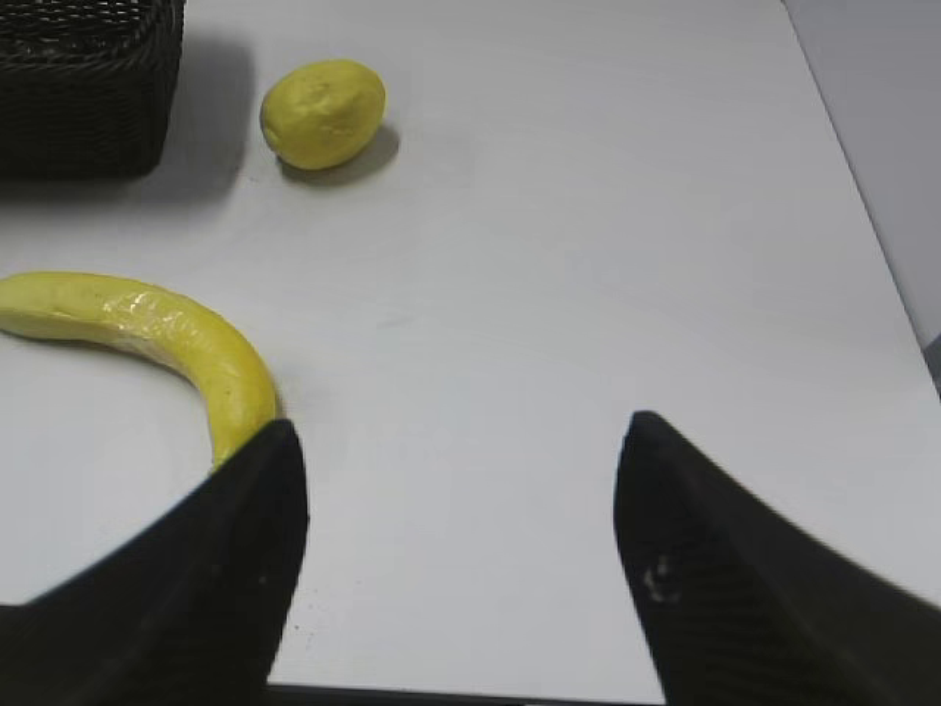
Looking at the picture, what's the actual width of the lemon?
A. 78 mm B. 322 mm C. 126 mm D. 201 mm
A. 78 mm
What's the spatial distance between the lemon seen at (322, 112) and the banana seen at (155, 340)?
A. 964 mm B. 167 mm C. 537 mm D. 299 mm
B. 167 mm
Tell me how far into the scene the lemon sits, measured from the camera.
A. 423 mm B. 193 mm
A. 423 mm
